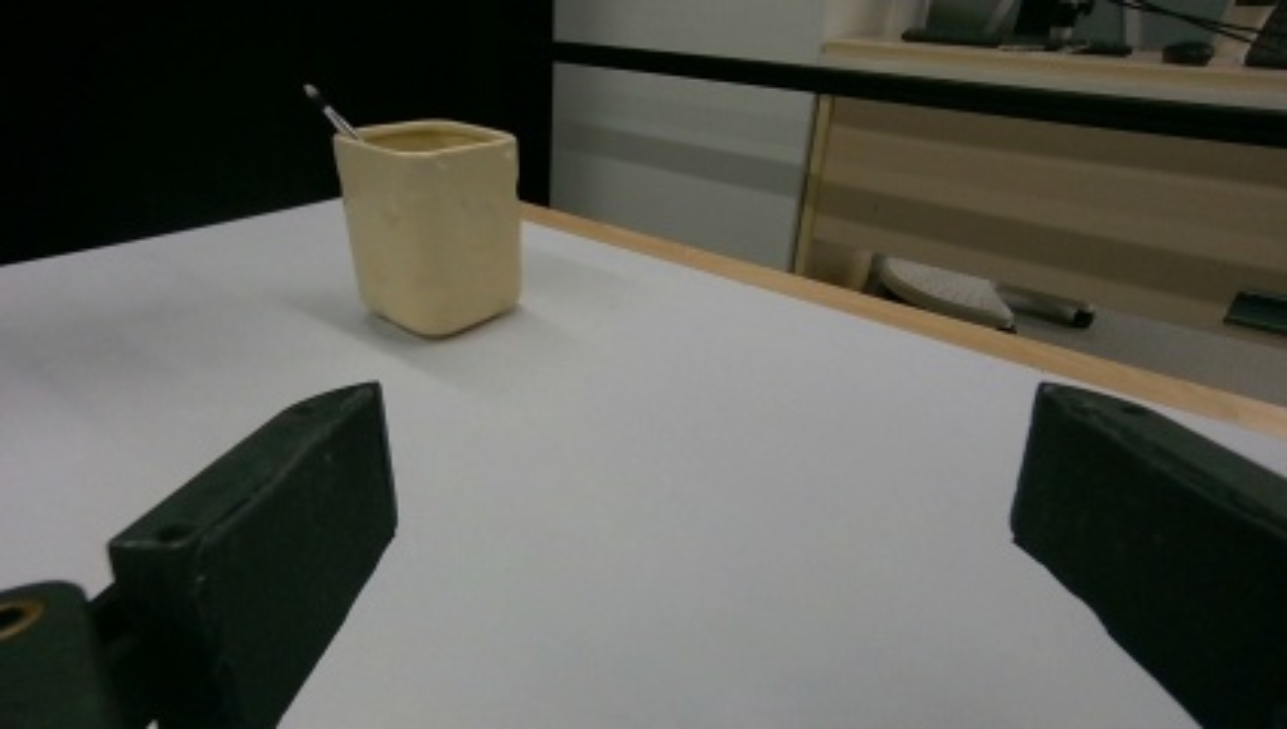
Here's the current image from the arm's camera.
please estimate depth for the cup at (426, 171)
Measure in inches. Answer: around 13.3 inches
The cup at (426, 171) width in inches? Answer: around 3.8 inches
